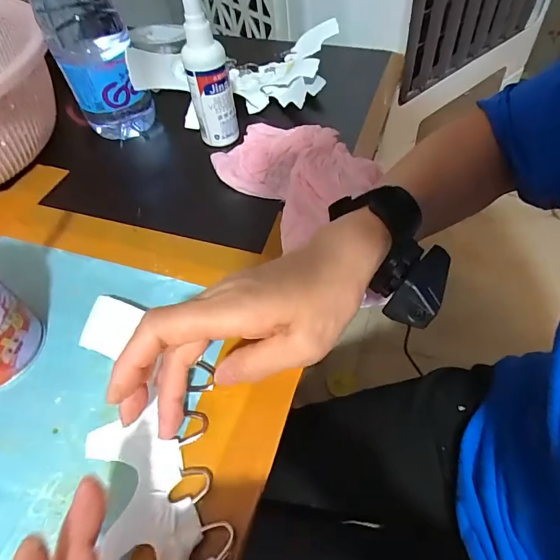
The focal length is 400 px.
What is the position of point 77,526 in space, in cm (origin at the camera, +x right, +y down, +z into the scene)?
(-7.8, 9.4, 16.5)

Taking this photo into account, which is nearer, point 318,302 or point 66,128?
point 318,302

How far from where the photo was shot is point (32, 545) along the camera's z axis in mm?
148

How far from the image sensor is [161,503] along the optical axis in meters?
0.229

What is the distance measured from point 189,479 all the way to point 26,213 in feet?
0.955

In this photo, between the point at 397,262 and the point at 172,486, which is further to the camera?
the point at 397,262

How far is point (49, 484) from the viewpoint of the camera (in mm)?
243

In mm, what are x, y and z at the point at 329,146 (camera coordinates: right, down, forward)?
(48, -127, 376)

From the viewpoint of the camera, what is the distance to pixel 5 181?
16.48 inches

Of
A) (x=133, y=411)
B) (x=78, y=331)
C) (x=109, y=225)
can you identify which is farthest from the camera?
(x=109, y=225)

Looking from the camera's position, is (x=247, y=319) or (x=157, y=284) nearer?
(x=247, y=319)

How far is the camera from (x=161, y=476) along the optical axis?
0.779ft

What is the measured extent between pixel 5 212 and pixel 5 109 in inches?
4.13

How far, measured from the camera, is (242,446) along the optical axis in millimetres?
245

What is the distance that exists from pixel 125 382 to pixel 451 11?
0.789 meters

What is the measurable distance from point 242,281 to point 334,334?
0.191ft

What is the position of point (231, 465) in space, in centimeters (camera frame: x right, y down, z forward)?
(-2.7, 10.5, 24.0)

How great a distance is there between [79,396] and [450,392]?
1.204ft

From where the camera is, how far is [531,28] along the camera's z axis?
84.8 centimetres

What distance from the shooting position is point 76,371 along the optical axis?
0.929 feet

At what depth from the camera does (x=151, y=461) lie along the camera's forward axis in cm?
24.3

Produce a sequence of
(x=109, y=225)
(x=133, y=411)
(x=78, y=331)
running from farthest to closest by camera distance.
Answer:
1. (x=109, y=225)
2. (x=78, y=331)
3. (x=133, y=411)

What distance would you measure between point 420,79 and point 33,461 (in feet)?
2.759
